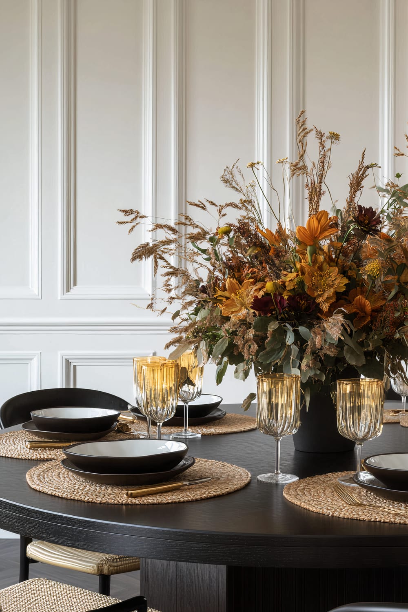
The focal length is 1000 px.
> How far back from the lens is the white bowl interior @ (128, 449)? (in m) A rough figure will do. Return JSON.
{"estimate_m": 1.79}
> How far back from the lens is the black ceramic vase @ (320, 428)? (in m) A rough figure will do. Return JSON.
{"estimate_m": 1.96}
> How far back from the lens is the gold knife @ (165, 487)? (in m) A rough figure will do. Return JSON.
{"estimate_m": 1.66}
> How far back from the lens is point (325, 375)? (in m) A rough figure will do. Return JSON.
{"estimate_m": 1.87}
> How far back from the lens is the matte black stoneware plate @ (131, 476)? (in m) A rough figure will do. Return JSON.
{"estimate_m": 1.65}
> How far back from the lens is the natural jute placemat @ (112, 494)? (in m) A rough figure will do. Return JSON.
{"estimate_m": 1.64}
